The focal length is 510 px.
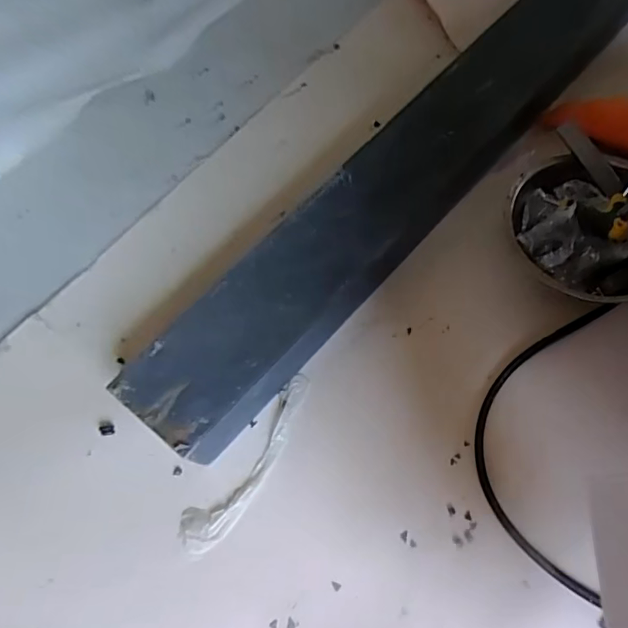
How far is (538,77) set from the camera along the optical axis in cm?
61.5

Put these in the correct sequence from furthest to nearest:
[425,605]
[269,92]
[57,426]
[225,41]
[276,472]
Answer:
[225,41] → [269,92] → [57,426] → [276,472] → [425,605]

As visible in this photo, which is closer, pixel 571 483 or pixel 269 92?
pixel 571 483

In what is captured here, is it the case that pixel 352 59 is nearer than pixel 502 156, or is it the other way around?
pixel 502 156

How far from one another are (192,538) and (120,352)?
218 mm

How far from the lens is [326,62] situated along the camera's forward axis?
0.747 metres

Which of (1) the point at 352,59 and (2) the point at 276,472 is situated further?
(1) the point at 352,59

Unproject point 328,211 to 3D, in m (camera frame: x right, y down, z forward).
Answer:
(0.022, -0.101, 0.546)

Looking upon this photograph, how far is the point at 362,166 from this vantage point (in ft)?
1.854

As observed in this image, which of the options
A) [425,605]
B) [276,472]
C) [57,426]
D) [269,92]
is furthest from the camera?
[269,92]

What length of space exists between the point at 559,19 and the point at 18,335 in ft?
2.334

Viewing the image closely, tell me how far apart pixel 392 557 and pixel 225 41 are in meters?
0.752

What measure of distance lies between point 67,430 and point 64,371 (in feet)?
0.225

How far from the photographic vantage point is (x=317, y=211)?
0.547m

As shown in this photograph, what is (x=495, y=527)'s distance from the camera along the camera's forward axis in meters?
0.421

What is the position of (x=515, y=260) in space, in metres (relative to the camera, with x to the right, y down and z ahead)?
(0.222, -0.058, 0.535)

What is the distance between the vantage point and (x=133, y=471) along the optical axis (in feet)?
1.714

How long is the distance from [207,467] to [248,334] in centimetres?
13.4

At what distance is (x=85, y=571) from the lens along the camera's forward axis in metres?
0.487

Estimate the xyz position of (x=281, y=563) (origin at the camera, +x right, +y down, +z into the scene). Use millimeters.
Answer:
(-25, 223, 450)

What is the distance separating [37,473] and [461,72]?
1.980 ft

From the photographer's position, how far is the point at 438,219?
574mm

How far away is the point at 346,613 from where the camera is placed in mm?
421
